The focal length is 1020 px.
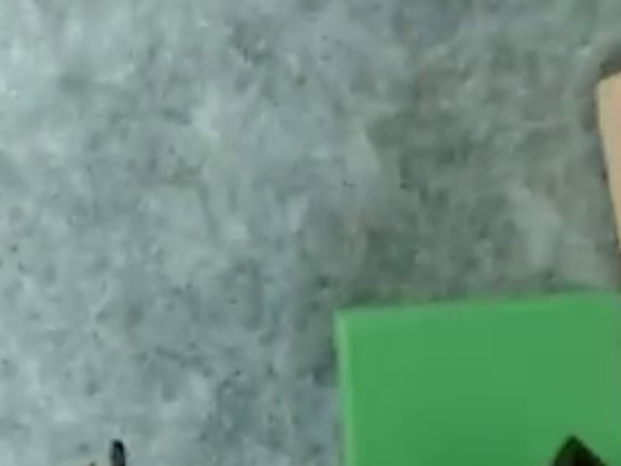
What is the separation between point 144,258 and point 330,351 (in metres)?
0.026

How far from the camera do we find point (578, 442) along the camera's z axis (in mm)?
119

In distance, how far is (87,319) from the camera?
12.8cm

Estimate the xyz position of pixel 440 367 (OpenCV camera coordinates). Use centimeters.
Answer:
(1.5, 1.6, 12.1)

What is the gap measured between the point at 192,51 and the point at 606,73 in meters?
0.049

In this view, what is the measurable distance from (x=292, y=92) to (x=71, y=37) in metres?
0.028

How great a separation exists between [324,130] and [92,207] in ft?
0.099

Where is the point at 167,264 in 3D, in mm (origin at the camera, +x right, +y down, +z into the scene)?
(-18, 4, 128)

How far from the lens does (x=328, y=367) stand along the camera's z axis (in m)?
0.128

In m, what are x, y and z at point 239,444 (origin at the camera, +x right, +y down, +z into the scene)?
(-0.009, 0.027, 0.128)

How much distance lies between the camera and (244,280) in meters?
0.128

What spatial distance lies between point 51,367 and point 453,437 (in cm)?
5.1

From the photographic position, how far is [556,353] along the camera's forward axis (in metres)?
0.122

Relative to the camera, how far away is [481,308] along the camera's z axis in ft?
0.398

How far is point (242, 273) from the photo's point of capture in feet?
0.419

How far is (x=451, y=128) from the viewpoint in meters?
0.128

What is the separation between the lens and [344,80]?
127mm

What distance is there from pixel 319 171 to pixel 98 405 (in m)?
0.041
